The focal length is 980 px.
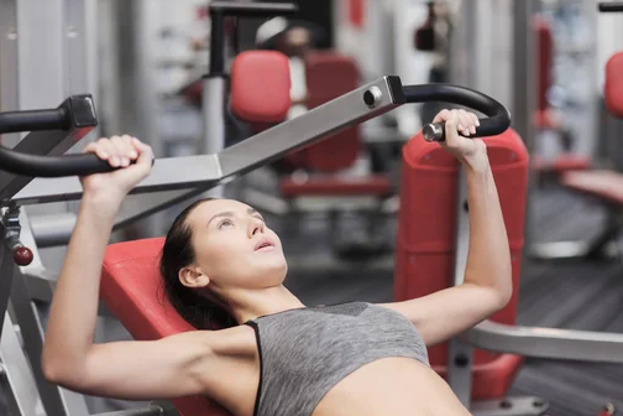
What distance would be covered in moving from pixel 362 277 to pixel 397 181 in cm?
54

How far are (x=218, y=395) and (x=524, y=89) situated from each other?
3.41 meters

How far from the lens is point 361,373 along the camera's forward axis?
1526mm

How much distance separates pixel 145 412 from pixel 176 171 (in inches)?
18.9

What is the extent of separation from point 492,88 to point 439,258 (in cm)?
264

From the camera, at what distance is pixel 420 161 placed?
6.69ft

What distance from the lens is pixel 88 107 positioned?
52.8 inches

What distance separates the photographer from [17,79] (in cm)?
241

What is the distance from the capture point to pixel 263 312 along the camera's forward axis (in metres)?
1.67

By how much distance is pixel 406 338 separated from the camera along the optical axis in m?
1.63

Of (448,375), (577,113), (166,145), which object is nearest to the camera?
(448,375)

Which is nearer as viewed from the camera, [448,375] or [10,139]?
[448,375]

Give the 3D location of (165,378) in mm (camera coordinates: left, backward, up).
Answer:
(221, -1477, -256)

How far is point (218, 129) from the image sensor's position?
237 cm

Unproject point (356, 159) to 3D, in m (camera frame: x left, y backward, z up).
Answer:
(-0.24, -5.24, 0.26)

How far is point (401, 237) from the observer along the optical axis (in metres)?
2.13

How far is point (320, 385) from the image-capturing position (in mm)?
1524

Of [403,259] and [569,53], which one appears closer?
[403,259]

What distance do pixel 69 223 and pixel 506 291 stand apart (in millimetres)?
1027

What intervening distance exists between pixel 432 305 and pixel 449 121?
342 millimetres

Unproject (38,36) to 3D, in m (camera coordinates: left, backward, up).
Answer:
(0.66, -2.37, 0.41)

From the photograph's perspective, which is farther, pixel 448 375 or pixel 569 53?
pixel 569 53

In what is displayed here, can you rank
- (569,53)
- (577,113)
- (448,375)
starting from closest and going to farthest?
(448,375)
(569,53)
(577,113)
